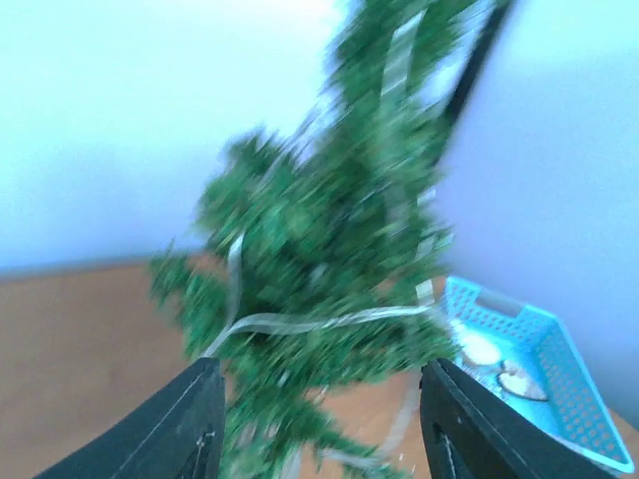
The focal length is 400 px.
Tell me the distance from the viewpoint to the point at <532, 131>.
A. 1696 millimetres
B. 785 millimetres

B

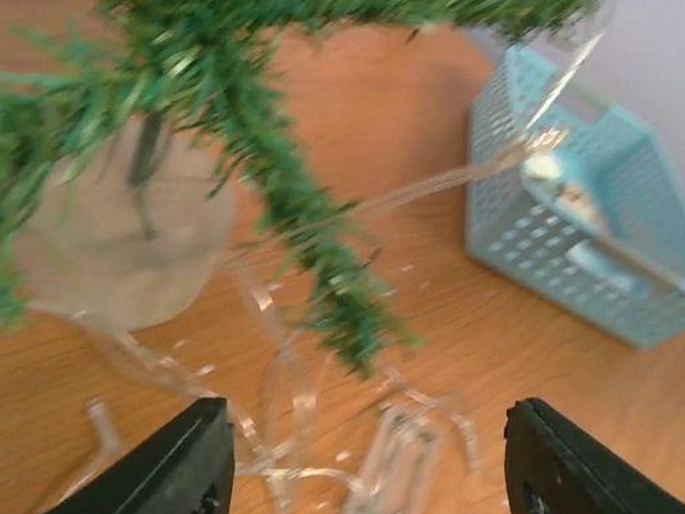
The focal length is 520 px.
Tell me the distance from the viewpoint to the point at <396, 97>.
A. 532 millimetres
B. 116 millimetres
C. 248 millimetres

A

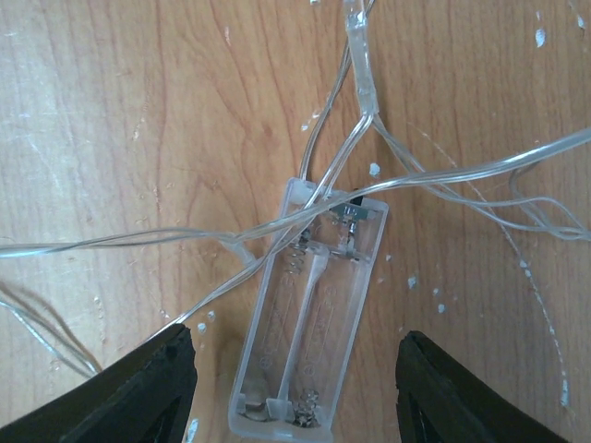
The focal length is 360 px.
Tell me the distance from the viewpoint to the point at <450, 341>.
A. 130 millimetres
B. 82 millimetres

A

